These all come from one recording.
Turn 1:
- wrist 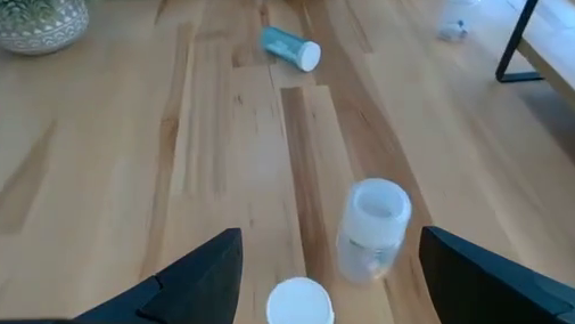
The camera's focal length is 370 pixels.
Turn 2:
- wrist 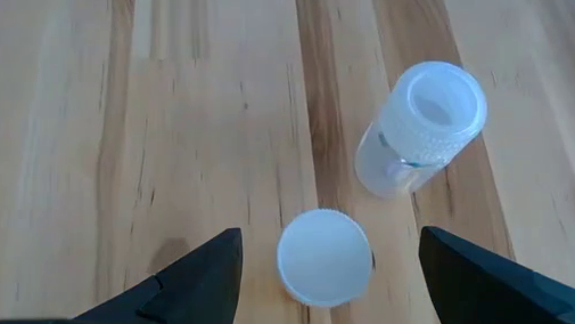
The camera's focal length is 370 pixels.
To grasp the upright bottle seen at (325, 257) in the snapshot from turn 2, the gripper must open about 26 mm.
